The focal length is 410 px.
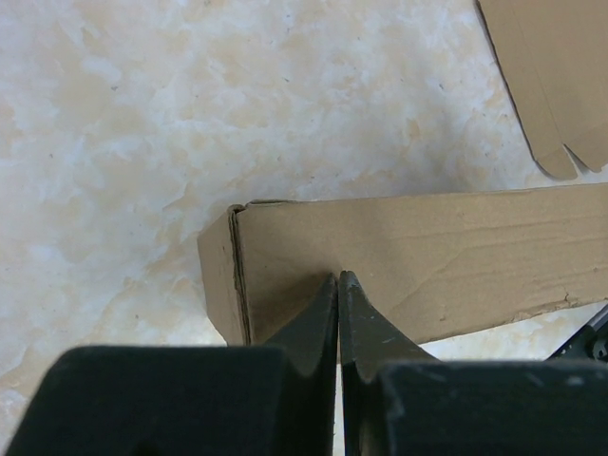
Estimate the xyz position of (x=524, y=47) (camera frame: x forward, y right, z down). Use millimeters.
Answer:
(425, 241, -197)

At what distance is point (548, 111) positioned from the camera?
43.0cm

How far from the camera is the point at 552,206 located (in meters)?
0.187

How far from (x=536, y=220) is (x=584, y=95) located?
14.81 inches

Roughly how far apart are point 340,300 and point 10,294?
258 millimetres

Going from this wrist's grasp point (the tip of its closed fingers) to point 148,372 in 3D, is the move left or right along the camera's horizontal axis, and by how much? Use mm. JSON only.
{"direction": "left", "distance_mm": 26}

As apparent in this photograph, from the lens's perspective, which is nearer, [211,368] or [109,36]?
[211,368]

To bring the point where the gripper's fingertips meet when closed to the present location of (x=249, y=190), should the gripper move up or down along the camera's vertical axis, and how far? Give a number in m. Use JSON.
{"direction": "up", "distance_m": 0.049}

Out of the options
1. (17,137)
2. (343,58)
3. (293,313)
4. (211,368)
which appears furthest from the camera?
(343,58)

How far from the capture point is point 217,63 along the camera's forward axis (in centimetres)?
33.0

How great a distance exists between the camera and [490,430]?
0.095 ft

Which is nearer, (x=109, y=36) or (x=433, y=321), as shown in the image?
(x=433, y=321)

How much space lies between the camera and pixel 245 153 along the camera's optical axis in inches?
13.05

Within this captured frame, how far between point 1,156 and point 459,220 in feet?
0.954

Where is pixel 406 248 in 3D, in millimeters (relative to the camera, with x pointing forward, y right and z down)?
(161, 41, 8)

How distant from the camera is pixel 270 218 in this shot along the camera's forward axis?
148mm

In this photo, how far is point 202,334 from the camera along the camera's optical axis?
313 millimetres

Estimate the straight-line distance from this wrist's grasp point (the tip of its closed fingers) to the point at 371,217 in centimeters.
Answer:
2.9

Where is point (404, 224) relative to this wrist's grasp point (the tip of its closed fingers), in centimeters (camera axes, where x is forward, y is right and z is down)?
(1.4, 2.7, -2.1)

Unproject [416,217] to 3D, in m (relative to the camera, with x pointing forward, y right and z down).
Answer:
(0.165, 0.046, -0.004)

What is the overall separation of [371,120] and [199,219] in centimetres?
17.4

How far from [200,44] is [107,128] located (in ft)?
0.317

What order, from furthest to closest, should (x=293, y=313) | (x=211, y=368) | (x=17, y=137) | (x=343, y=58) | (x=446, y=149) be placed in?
(x=446, y=149), (x=343, y=58), (x=17, y=137), (x=293, y=313), (x=211, y=368)

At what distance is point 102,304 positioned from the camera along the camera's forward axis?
0.295m

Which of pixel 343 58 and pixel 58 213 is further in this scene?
pixel 343 58

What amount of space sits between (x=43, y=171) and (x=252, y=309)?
226 mm

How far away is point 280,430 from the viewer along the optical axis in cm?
3.6
